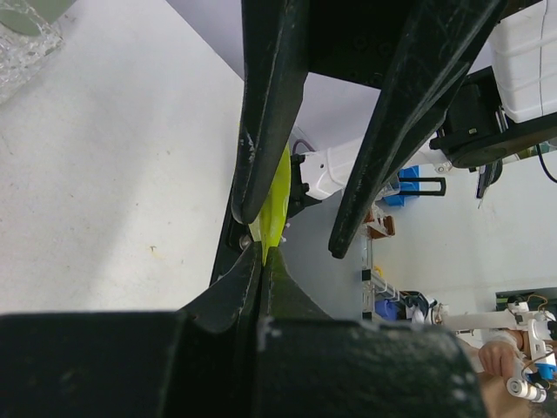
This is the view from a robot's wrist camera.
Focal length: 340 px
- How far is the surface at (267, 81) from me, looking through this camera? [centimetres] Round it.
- 9 cm
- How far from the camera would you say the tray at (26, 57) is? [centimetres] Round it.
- 31 cm
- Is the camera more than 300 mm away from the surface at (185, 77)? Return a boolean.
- true
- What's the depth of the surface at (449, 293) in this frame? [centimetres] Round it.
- 215 cm
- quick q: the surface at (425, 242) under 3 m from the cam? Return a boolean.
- true
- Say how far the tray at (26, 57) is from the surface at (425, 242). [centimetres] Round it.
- 240 cm
